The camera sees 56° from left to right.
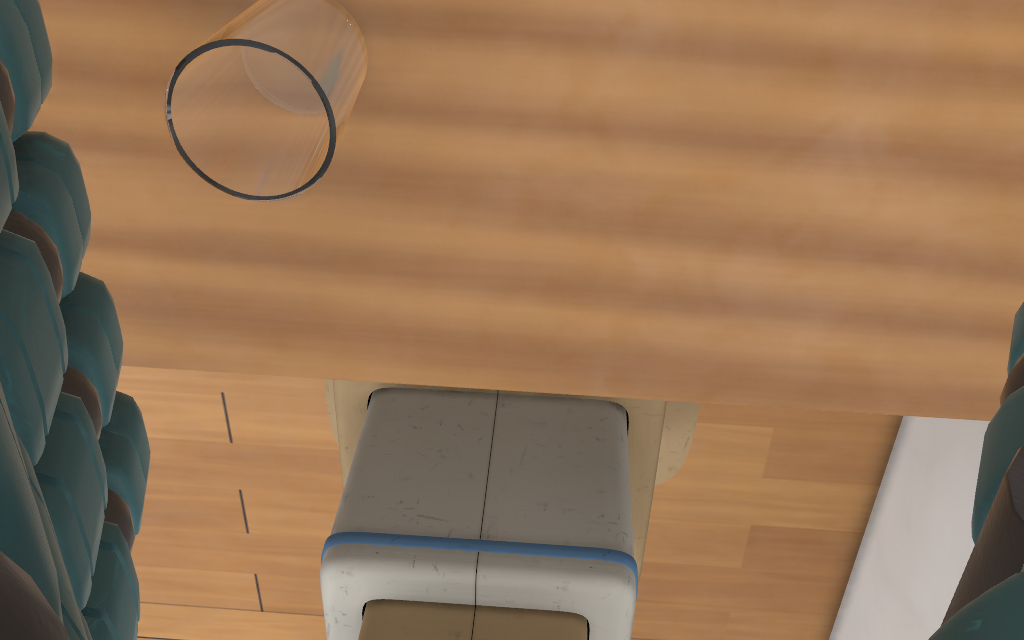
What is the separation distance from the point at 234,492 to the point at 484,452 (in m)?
0.980

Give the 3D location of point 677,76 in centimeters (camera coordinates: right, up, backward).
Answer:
(7.4, 11.0, -43.1)

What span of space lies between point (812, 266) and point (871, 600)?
4.272ft

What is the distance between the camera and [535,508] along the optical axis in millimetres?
808

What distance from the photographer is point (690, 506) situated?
164.9 cm

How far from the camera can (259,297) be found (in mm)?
515

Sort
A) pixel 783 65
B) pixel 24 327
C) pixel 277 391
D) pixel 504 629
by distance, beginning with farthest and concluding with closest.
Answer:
1. pixel 277 391
2. pixel 504 629
3. pixel 783 65
4. pixel 24 327

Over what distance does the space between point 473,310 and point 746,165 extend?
0.158 m

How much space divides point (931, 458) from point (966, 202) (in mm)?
1042

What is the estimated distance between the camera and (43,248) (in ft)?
0.476

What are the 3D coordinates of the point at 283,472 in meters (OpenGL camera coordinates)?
(-0.398, -0.265, -1.669)

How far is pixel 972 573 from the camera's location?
119 millimetres

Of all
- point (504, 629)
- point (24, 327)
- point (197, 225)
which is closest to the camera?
point (24, 327)

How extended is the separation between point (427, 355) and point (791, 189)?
0.690 ft

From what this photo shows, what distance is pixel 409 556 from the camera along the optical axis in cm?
76.0

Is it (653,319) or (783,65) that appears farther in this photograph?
(653,319)

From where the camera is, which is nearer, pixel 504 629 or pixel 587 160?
pixel 587 160

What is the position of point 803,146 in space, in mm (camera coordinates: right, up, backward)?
(136, 81, -446)

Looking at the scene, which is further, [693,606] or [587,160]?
[693,606]

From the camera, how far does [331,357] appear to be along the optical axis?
534 mm

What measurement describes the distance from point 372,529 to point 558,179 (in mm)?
422

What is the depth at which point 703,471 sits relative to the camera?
1.602 meters

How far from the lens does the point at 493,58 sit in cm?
43.3
